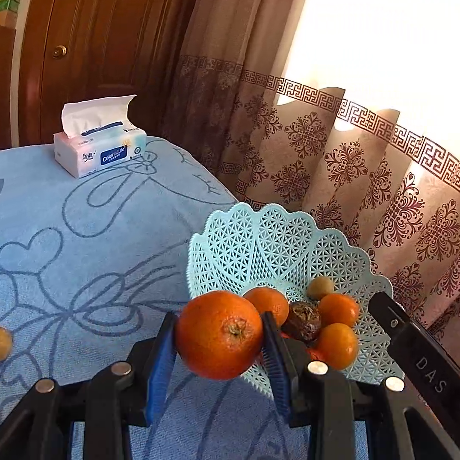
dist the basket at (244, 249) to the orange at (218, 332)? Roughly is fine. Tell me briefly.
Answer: Best guess: 17 cm.
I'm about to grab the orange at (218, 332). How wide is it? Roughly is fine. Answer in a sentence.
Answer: I'd put it at 4 cm.
